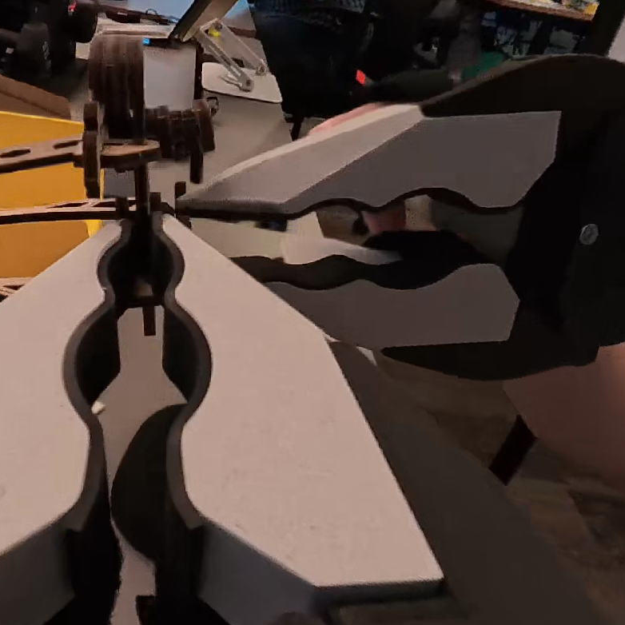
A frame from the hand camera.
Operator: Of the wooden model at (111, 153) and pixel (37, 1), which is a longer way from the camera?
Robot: pixel (37, 1)
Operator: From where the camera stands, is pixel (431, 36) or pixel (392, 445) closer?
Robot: Pretty sure it's pixel (392, 445).
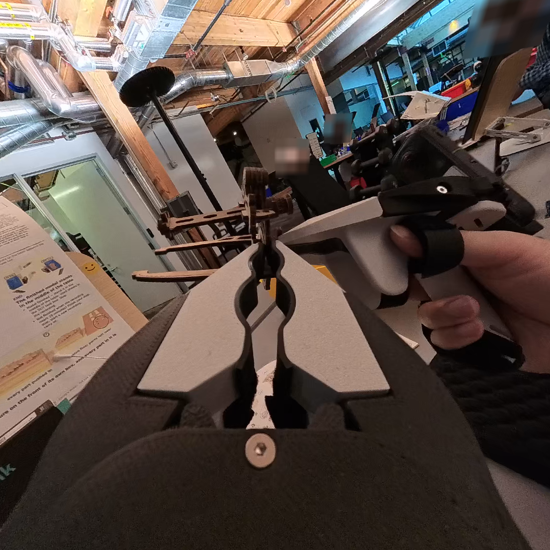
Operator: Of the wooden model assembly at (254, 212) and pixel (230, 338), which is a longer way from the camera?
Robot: the wooden model assembly at (254, 212)
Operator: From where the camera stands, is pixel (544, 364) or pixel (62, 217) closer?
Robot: Pretty sure it's pixel (544, 364).
